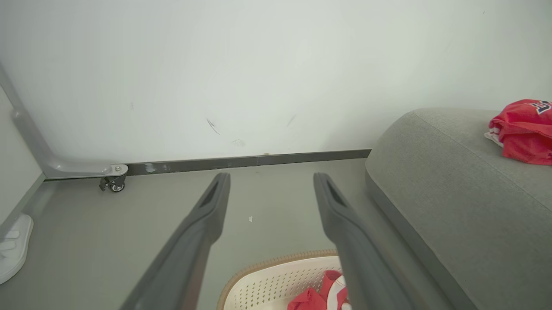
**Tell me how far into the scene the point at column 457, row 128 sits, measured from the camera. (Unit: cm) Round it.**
~45 centimeters

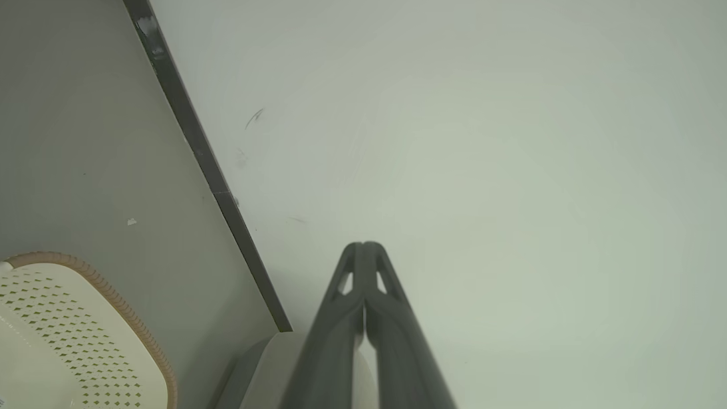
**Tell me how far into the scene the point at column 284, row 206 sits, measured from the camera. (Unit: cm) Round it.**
~78 centimeters

